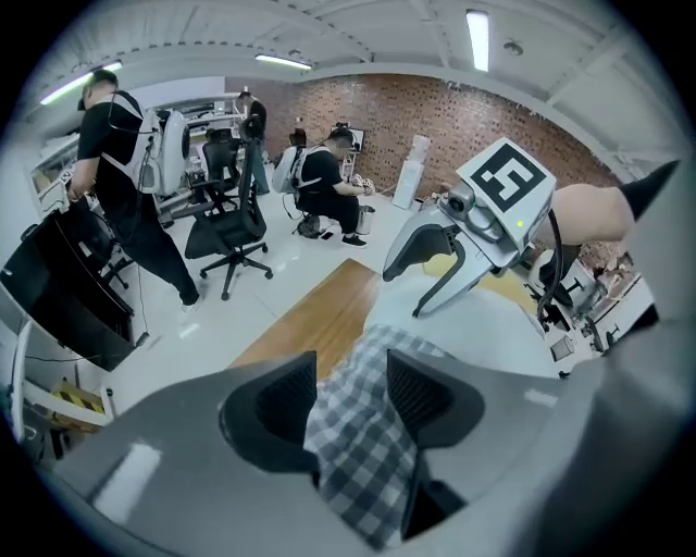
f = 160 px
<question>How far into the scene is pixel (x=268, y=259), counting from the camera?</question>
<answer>Pixel (x=268, y=259) sits about 133 centimetres away.</answer>
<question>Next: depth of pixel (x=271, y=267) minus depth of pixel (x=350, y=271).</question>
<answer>It's 84 centimetres farther away.</answer>
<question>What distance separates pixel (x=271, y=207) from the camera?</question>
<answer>The camera is 197 centimetres from pixel (x=271, y=207).</answer>
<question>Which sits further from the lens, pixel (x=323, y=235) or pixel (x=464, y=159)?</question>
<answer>Pixel (x=464, y=159), it's more distant.</answer>
